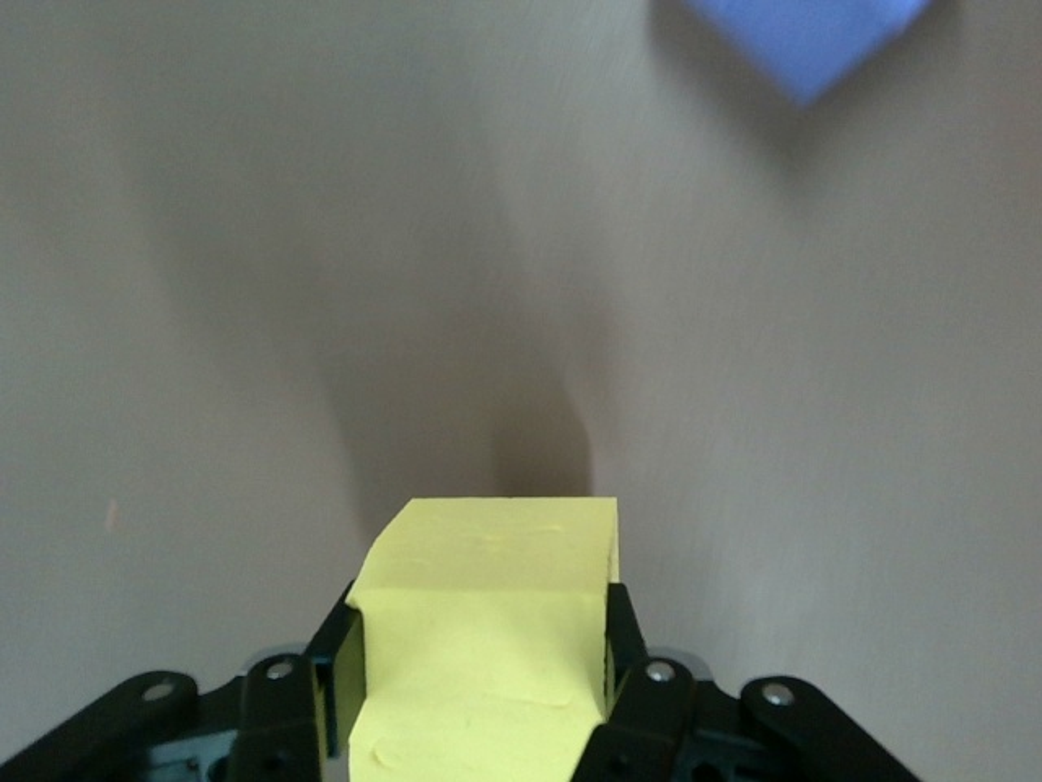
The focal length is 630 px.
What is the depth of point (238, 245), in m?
0.207
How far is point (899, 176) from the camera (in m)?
0.184
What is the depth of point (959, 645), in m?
0.207
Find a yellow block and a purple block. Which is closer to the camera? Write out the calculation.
Yellow block: at (485, 628), depth ≈ 13.2 cm
Purple block: at (803, 43), depth ≈ 17.9 cm
Compare the depths: 13.2 < 17.9
Closer: yellow block
